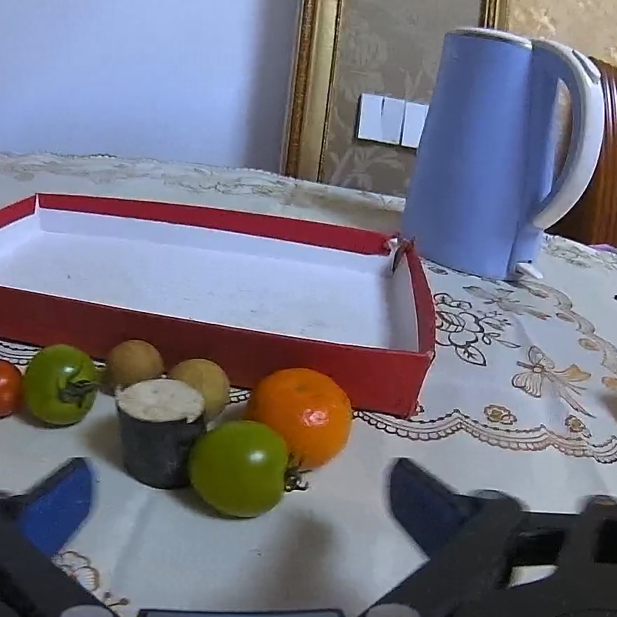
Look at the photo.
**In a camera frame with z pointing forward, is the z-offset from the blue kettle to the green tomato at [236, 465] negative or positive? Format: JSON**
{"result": "negative"}

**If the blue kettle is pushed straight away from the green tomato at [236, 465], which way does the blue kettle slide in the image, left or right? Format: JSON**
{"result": "right"}

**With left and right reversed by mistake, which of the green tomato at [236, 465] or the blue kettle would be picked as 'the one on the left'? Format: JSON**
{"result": "the blue kettle"}

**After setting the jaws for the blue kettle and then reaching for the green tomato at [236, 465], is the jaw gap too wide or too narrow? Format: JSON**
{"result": "too wide"}

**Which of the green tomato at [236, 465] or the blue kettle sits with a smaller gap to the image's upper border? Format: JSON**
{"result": "the blue kettle"}

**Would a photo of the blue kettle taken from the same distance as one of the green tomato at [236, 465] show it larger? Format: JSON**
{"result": "yes"}

